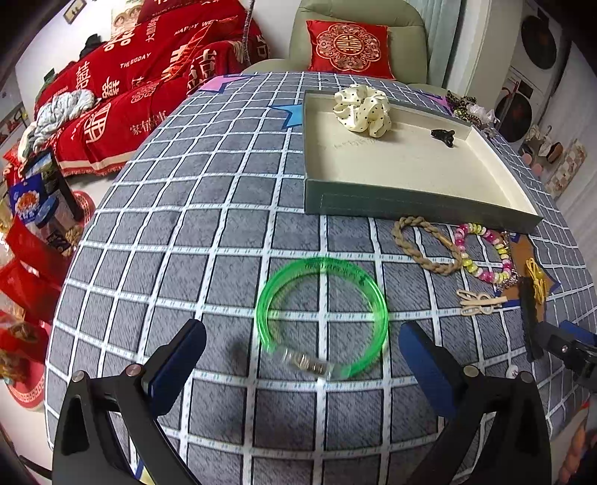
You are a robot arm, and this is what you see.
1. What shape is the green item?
A round ring
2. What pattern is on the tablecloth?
White grid lines on grey
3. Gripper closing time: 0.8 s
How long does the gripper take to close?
The gripper takes 0.8 s to close.
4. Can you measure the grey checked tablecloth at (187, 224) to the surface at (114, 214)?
10 cm.
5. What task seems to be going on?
Sorting accessories into a tray
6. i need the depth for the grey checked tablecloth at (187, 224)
17 cm.
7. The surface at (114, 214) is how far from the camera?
17 cm.
